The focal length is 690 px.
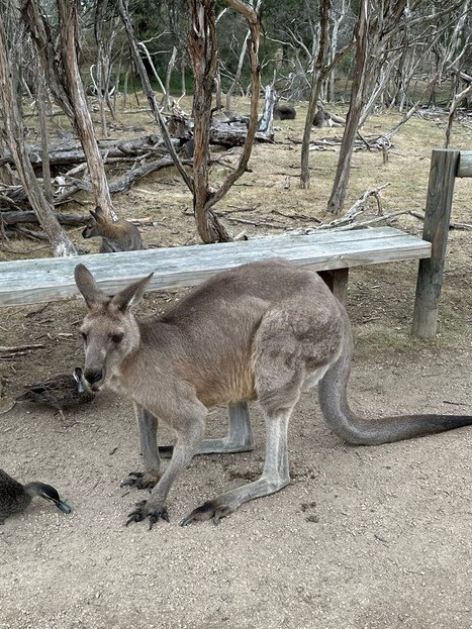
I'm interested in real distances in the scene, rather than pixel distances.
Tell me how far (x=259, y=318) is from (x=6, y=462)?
134 centimetres

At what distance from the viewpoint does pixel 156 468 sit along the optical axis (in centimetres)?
286

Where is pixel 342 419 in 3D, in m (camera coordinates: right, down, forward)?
(0.44, 0.44, 2.85)

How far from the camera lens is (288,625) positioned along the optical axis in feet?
6.95

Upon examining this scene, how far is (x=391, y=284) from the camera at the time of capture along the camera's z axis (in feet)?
17.5

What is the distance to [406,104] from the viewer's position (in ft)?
66.9

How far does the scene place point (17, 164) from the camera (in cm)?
501

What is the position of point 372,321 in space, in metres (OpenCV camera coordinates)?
(0.90, 0.05, 4.58)

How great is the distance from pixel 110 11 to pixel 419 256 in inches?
524

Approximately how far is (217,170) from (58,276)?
6.11 metres

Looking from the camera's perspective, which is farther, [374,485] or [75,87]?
[75,87]

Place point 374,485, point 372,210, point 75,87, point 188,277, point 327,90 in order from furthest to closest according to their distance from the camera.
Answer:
point 327,90
point 372,210
point 75,87
point 188,277
point 374,485

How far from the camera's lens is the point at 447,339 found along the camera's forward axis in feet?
14.1

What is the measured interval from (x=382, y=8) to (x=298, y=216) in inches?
81.5

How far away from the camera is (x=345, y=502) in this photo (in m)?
2.74

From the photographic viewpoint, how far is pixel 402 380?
3.79 metres

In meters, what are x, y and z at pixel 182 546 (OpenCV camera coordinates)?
(-0.20, 0.85, 2.48)

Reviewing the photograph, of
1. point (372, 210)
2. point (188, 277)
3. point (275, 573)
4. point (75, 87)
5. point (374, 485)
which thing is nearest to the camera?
point (275, 573)

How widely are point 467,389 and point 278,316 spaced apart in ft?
4.91

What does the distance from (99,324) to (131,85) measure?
23684 mm

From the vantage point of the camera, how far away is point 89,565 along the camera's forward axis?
2381 millimetres

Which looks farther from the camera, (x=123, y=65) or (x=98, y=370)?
(x=123, y=65)
